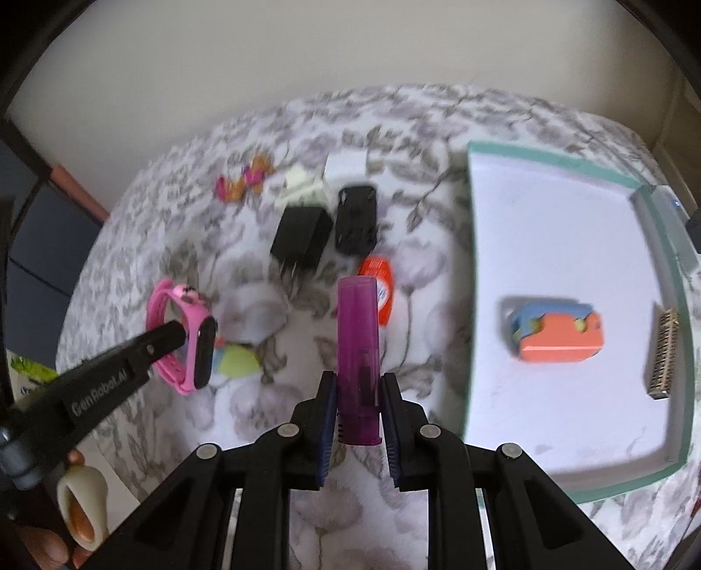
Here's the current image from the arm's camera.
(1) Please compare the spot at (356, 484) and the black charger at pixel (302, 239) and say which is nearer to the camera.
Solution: the spot at (356, 484)
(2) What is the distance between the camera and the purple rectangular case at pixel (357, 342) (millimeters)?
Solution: about 121 mm
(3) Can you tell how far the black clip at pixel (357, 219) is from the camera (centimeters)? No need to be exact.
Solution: about 21 cm
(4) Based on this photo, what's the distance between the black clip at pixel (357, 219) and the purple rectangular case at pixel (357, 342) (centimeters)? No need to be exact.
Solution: about 12 cm
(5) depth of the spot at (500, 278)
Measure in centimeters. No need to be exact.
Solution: about 18 cm
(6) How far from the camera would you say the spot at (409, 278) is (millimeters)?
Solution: about 204 mm
